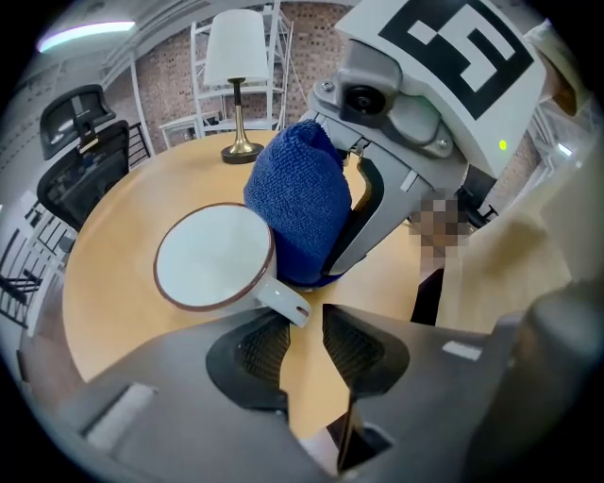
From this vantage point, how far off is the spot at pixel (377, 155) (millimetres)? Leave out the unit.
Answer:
86
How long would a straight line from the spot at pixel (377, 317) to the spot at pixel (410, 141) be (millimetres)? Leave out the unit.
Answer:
108
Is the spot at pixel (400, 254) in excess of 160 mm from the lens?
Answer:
Yes.
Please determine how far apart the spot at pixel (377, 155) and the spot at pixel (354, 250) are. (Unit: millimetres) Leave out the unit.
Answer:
75
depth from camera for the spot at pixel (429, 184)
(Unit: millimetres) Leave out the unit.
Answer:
80
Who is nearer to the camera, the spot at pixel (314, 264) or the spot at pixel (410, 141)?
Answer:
spot at pixel (410, 141)
